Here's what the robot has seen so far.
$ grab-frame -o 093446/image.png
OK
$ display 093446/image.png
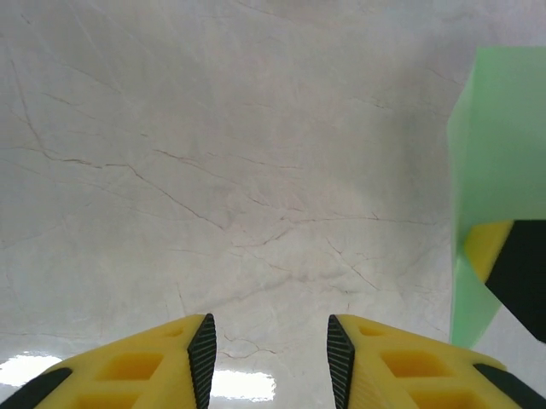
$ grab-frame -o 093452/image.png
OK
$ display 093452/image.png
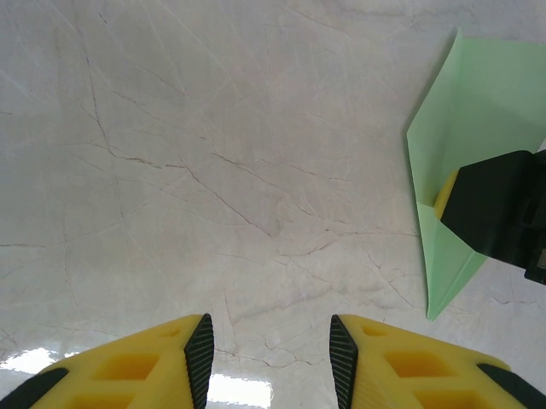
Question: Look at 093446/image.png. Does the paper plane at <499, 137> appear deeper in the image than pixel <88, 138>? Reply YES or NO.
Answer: YES

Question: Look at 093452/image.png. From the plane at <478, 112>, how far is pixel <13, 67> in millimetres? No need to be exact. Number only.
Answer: 298

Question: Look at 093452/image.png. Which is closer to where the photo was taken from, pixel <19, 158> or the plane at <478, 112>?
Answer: pixel <19, 158>

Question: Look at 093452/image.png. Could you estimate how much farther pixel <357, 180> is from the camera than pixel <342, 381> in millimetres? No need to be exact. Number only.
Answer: 132

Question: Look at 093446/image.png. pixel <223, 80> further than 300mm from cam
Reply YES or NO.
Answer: NO

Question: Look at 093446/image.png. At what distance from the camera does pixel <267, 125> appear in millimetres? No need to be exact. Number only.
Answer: 201

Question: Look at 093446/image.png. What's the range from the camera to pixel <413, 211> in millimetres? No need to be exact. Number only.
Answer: 254

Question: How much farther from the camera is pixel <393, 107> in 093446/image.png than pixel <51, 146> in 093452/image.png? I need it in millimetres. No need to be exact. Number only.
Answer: 100

